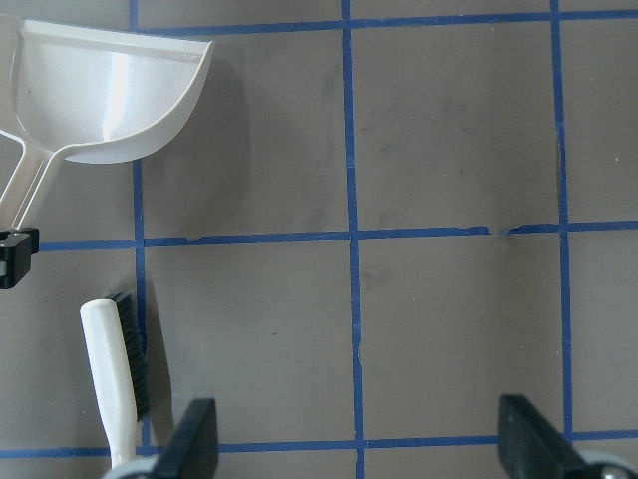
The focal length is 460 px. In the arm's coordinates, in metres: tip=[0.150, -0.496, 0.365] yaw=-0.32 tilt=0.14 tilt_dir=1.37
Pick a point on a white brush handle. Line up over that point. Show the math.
White brush handle: pixel (101, 319)
Where the gripper would land: (339, 306)
Gap right in the picture ≈ -0.245 m
Gap up in the picture ≈ -0.004 m
Picture right, in the arm's axes = (cos(yaw), sin(yaw)) = (cos(-0.32), sin(-0.32)) = (0.949, -0.315)
Picture up, in the arm's axes = (-sin(yaw), cos(yaw)) = (0.315, 0.949)
Move = gap right × picture right + gap up × picture up = -0.245 × (0.949, -0.315) + (-0.004) × (0.315, 0.949) = (-0.234, 0.073) m
Goal = tip + move = (0.150, -0.496) + (-0.234, 0.073) = (-0.084, -0.423) m
Distance to move = √((-0.234)² + 0.073²) = 0.245 m
Already lined up (within 0.02 m)? 0.245 ≥ 0.02, so no
